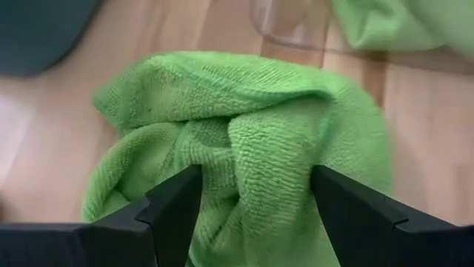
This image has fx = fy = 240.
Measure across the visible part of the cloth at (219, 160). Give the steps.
Real size ≈ 14.7 cm
Opposite edges: (109, 150), (389, 176)
Size in the image = sqrt((389 - 109)^2 + (176 - 150)^2) = 281 px
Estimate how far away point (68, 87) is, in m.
0.161
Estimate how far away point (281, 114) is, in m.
0.113
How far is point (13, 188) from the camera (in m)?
0.147
